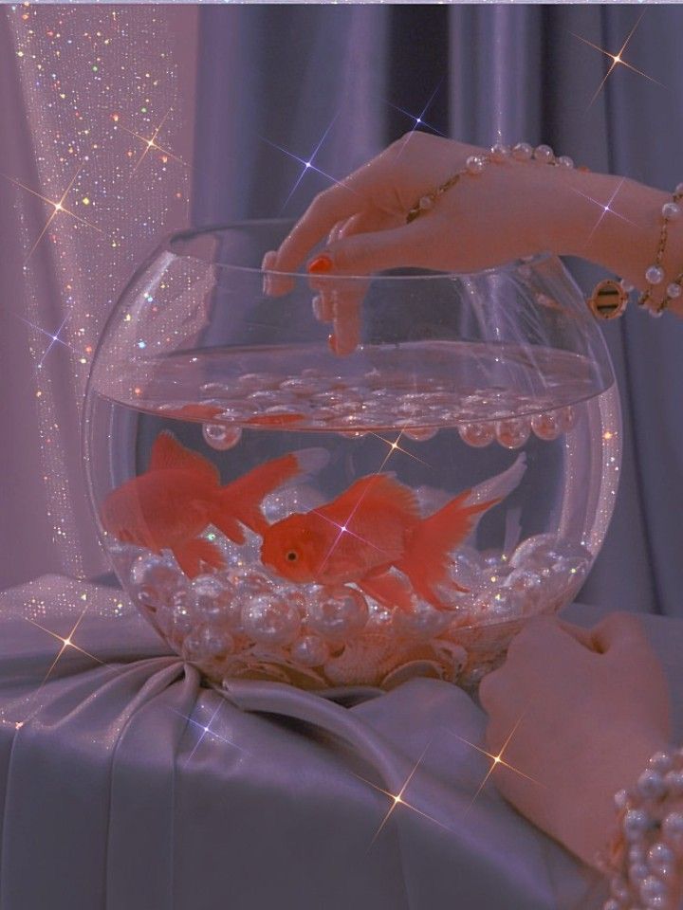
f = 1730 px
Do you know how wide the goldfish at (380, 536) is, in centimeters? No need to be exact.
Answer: 6 cm
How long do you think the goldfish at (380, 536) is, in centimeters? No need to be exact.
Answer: 13 cm
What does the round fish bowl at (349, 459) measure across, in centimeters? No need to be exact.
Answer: 26 cm
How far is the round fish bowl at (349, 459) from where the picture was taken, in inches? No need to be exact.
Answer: 33 in
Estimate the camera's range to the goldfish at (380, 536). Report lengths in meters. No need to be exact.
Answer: 0.83 m
